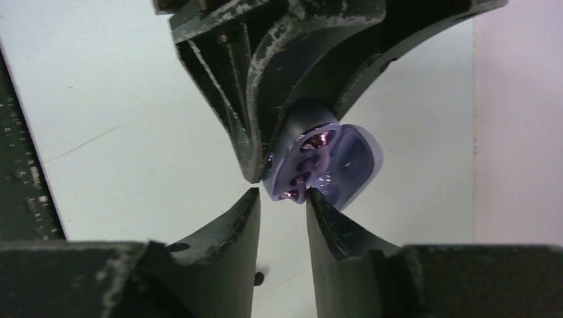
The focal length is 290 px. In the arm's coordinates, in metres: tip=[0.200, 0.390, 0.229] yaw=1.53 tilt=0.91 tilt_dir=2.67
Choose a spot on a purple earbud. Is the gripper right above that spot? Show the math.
Purple earbud: at (297, 194)
Where the gripper would land: (282, 192)
Gap right in the image ≈ 0.009 m
Gap up in the image ≈ -0.002 m
Image right, in the arm's axes = (cos(yaw), sin(yaw)) = (cos(1.53), sin(1.53)) = (0.041, 0.999)
Image up, in the arm's axes = (-sin(yaw), cos(yaw)) = (-0.999, 0.041)
Move = gap right × image right + gap up × image up = 0.009 × (0.041, 0.999) + (-0.002) × (-0.999, 0.041) = (0.002, 0.009) m
Goal = tip + move = (0.200, 0.390) + (0.002, 0.009) = (0.202, 0.399) m
Length of the move = √(0.002² + 0.009²) = 0.009 m
Lined up (within 0.02 m)? 0.009 < 0.02, so yes
